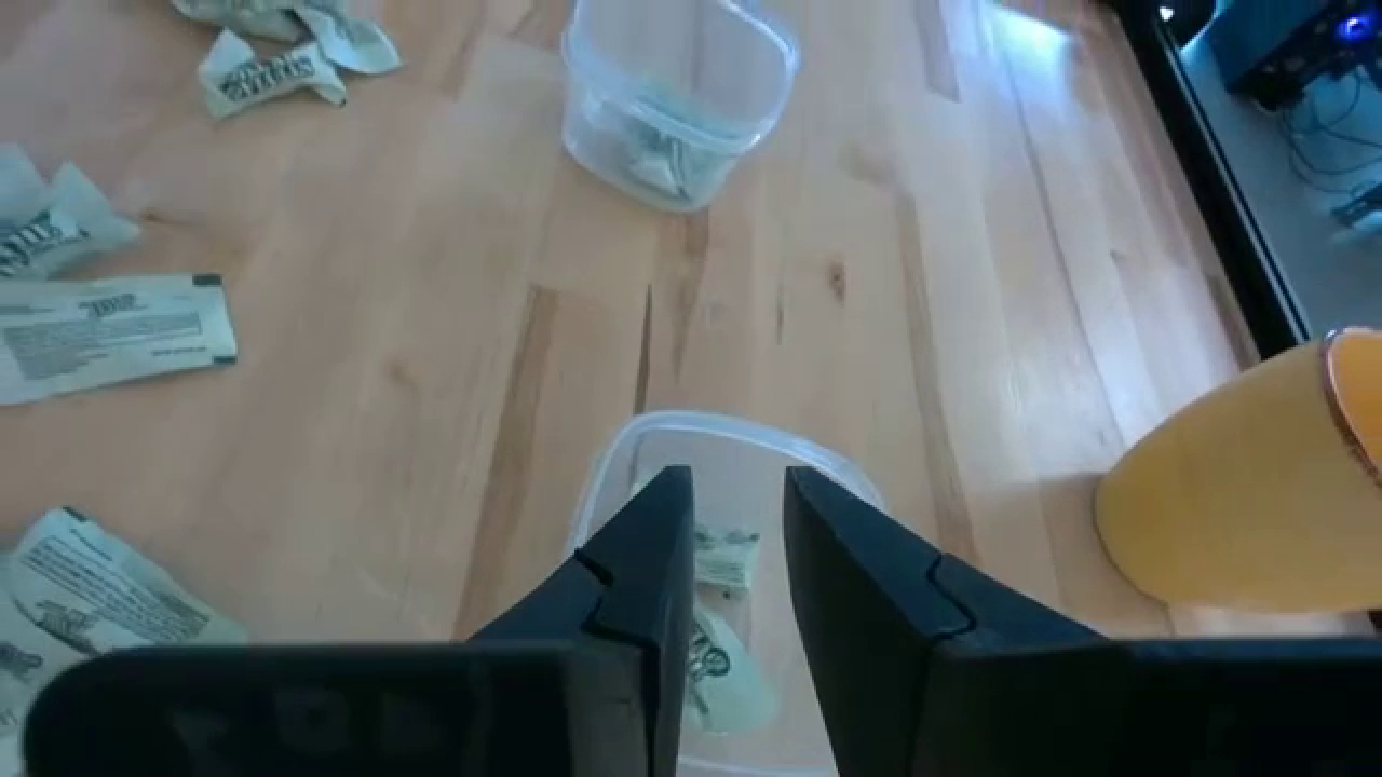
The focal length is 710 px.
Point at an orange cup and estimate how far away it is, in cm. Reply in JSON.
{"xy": [1240, 497], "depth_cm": 23.0}
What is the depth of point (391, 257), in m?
0.240
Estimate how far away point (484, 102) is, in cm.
28.8
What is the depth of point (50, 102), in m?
0.224
